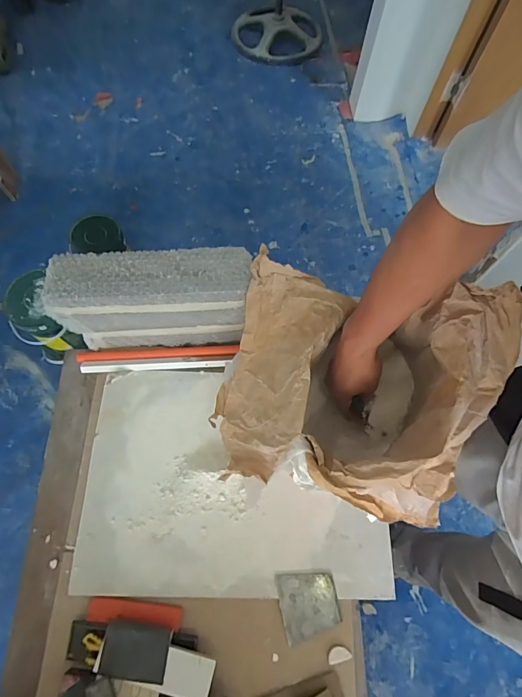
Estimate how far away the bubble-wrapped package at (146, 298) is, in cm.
72.4
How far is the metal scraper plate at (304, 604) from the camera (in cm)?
66.2
